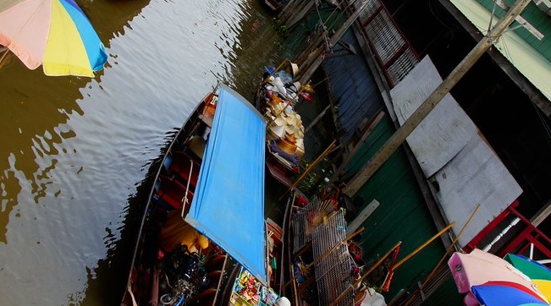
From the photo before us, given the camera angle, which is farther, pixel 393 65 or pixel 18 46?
pixel 393 65

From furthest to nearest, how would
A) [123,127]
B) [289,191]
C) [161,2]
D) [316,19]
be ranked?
[316,19] → [161,2] → [289,191] → [123,127]

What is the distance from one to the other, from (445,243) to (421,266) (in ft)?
2.97

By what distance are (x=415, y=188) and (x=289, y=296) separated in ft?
14.8

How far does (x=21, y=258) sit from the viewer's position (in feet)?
24.0

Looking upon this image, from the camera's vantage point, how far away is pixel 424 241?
11.7 metres

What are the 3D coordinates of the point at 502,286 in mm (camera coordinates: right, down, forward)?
(3381, 1983, 7383)

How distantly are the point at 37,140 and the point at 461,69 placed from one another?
908cm

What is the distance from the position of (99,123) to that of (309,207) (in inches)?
213

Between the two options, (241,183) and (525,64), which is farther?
(525,64)

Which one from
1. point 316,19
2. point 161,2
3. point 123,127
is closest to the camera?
point 123,127

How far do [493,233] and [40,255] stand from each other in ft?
27.7

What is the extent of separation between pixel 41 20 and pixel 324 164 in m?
10.4

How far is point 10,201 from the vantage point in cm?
785

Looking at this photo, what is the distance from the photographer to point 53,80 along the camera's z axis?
1037 centimetres

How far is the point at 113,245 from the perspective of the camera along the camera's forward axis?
8712 mm

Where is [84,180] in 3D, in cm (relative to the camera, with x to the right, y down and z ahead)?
(-357, 51, 926)

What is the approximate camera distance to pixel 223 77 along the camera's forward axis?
52.1 ft

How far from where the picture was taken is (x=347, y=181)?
1465cm

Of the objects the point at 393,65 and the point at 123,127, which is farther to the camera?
the point at 393,65

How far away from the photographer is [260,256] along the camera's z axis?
7.96m

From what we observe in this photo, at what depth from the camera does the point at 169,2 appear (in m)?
16.6

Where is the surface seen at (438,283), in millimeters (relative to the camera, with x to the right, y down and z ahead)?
(3204, 2559, 9726)
